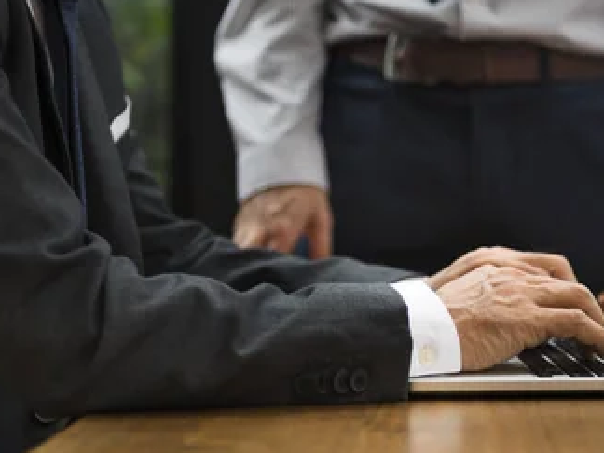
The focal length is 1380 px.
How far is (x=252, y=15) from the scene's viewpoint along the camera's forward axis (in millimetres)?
2254

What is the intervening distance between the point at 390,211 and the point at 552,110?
29 cm

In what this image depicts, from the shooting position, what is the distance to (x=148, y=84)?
10.1 feet

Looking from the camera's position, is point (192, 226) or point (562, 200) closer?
point (192, 226)

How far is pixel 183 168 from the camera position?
3.05 meters

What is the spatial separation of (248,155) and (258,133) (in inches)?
1.5

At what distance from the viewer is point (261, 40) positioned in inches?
86.7

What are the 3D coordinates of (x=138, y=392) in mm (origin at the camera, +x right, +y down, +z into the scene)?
(-124, 126, 1066)

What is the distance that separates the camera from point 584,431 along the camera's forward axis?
97cm

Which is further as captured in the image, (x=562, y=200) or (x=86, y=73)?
(x=562, y=200)

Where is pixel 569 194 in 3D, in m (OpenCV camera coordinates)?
(0.41, -0.05, 2.10)

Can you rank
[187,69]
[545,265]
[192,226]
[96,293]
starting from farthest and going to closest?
[187,69]
[192,226]
[545,265]
[96,293]

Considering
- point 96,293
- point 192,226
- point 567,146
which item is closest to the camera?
point 96,293

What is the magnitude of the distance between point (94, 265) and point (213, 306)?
0.33ft

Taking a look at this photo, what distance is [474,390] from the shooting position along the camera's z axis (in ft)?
3.76

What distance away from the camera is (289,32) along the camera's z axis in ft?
7.13

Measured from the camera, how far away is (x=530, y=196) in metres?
2.09

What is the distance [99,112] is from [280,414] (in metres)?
0.47

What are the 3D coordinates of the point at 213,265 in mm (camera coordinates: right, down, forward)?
(-107, 47, 1684)

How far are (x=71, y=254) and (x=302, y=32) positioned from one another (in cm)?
118

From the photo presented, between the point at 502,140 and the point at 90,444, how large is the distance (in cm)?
124

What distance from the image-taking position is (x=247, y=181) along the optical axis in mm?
2168

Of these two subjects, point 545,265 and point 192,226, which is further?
point 192,226
